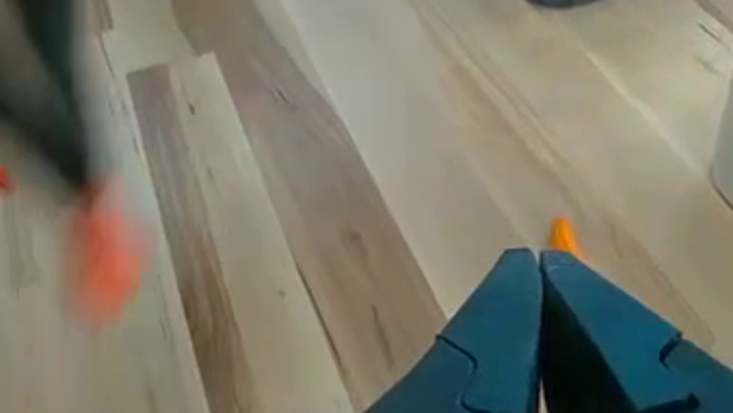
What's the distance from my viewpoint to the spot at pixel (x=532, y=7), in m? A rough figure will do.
Around 0.39m.

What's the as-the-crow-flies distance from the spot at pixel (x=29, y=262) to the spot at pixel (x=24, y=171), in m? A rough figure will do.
Around 0.05m.

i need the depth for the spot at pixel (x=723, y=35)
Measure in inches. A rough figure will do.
Around 14in.

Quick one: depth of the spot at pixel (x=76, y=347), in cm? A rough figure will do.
Around 28cm.

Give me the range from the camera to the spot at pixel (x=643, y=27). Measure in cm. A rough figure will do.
Around 37cm.

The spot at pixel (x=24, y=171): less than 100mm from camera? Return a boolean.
False

